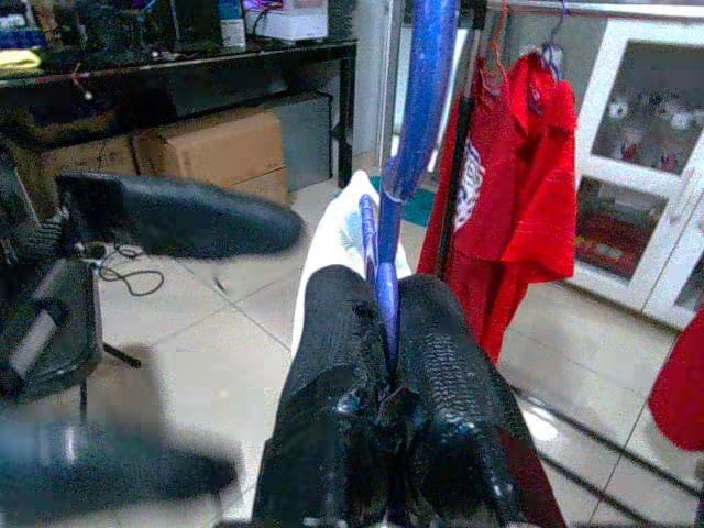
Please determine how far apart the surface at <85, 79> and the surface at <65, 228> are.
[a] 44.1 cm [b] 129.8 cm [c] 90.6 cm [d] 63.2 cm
[b]
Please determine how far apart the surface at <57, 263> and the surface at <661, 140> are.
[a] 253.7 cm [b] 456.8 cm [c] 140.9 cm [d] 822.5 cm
[c]
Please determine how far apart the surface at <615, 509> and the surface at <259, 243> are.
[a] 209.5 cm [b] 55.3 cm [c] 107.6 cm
[c]
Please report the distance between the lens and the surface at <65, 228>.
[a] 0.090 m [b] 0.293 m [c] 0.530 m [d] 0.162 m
[d]
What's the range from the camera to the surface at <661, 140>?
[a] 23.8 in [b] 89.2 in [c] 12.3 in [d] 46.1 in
[d]
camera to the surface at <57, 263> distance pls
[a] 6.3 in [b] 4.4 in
[a]
